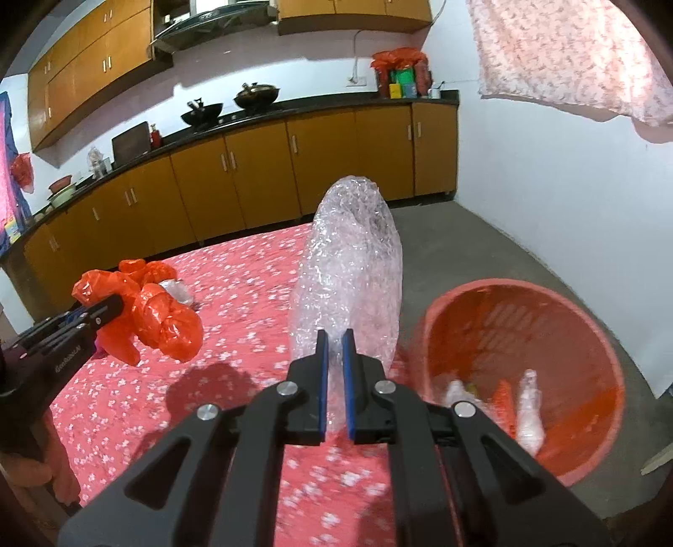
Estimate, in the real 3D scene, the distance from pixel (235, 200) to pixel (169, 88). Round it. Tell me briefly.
Pixel (235, 200) and pixel (169, 88) sit about 1.25 meters from each other.

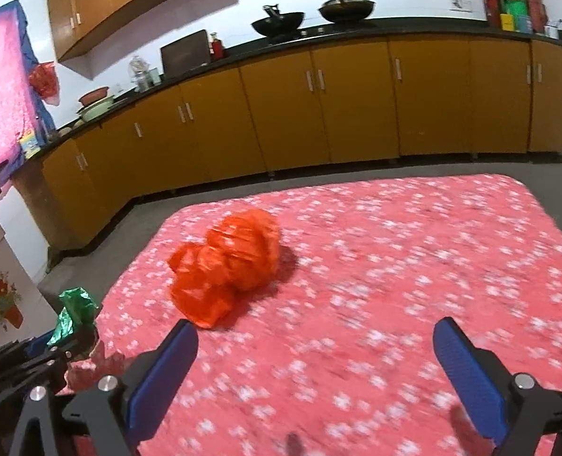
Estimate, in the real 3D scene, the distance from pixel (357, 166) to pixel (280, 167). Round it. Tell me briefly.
Pixel (357, 166) and pixel (280, 167) sit about 0.44 meters from each other.

